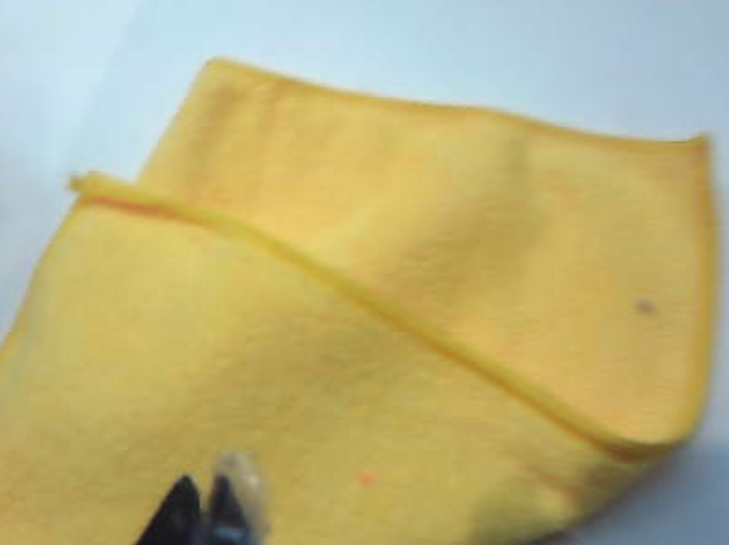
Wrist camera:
- the yellow rag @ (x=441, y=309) side-to-side offset from the jaws (meters; use signs: + is left): -0.051
- axial distance tip to the yellow rag (meters): 0.120
